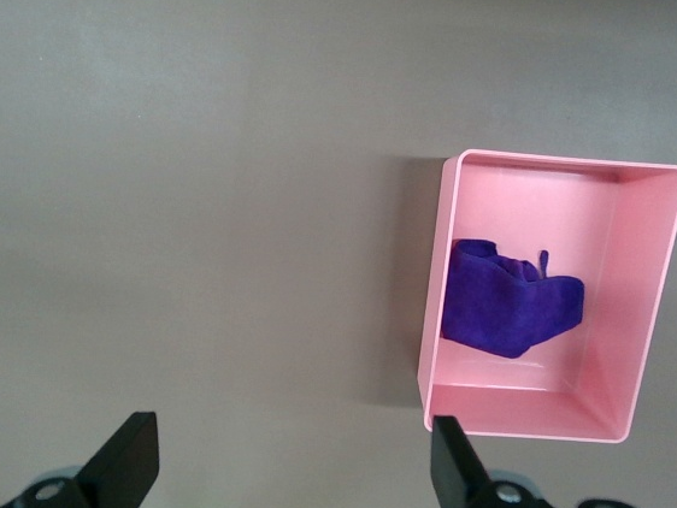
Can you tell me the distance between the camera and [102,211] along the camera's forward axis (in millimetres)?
577

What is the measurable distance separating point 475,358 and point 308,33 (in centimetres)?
46.0

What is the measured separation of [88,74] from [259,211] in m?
0.257

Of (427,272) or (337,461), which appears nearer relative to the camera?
(427,272)

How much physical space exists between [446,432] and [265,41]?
0.517 m

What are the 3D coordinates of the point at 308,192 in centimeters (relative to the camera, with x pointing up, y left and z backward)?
(7.7, 3.7, -57.7)

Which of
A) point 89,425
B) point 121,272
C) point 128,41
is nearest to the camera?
point 128,41

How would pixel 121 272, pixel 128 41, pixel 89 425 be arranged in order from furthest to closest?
pixel 89 425
pixel 121 272
pixel 128 41

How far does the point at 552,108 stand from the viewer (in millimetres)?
561

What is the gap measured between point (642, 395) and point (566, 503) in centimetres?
19.3

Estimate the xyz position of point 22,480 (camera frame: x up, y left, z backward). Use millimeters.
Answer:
(-328, 457, -658)

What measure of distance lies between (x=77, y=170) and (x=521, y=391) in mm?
642

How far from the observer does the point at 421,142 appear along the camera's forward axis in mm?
567

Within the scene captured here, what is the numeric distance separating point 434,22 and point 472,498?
54.6cm

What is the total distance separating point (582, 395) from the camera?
62.2 cm

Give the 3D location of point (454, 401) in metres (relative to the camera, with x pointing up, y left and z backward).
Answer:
(-0.189, -0.148, -0.596)

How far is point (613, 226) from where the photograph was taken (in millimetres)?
590

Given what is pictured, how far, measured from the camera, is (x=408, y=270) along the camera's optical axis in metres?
0.601

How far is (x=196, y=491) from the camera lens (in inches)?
26.19

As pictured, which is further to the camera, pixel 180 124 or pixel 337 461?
pixel 337 461

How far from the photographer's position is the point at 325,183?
1.886 ft

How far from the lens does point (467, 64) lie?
549 mm
